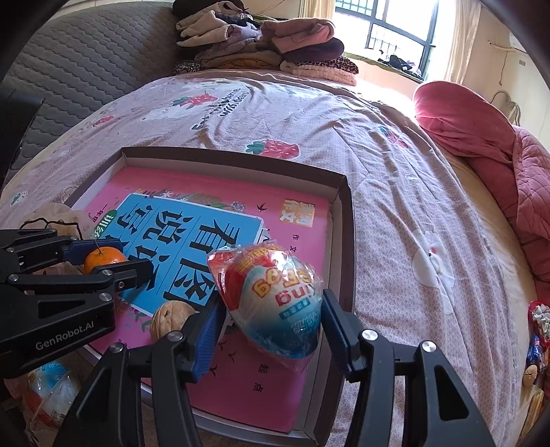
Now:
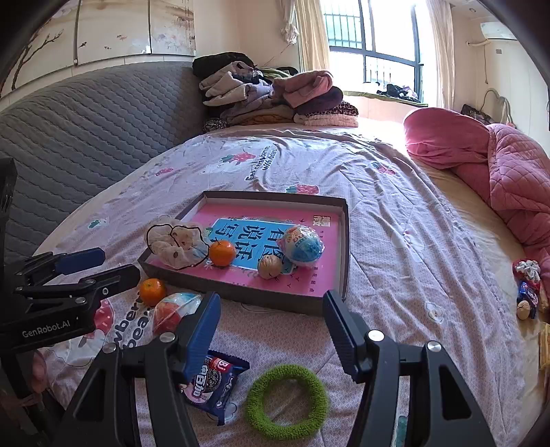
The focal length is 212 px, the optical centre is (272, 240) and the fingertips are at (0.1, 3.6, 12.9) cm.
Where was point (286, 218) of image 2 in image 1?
[234, 200]
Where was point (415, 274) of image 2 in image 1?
[445, 340]
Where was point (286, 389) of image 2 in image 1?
out of view
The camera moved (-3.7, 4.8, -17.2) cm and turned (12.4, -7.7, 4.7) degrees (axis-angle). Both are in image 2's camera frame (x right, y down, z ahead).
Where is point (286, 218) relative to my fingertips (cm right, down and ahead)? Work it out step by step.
Same point in image 1: (234, 200)
Lens distortion: small
Corrected for the turn = (234, 200) rotated by (-12.4, 7.7, -4.7) degrees = (262, 249)
Parallax in y = 249 - 218 = 31 px
Pixels from centre = 249 - 240 = 9 px
Depth = (focal length * move down - pixels from centre * move ahead) / parallax = (212 * 4.8 - 9 * (-17.2)) / 31 = (1017.6 - (-154.8)) / 31 = 1172.4 / 31 = 37.8 cm
Right of the camera = (x - centre x) * depth / focal length = (286 - 272) * 37.8 / 212 = 2.5 cm
Down from the camera = (y - centre y) * depth / focal length = (218 - 240) * 37.8 / 212 = -3.9 cm
From the fingertips = (right, down, depth) - fingertips = (2.5, -3.9, 37.8) - (0.1, 3.6, 12.9) = (2.4, -7.5, 24.9) cm
Between the fingers? no
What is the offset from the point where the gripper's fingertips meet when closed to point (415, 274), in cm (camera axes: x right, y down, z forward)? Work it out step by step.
Same point in image 1: (445, 340)
Lens distortion: too large to triangulate
Estimated depth ~ 25.0 cm
Right of the camera ~ 20.4 cm
Down from the camera ~ 4.8 cm
From the fingertips = (right, down, depth) - fingertips = (20.4, 4.8, 25.0) - (0.1, 3.6, 12.9) = (20.3, 1.2, 12.1) cm
Between the fingers? no
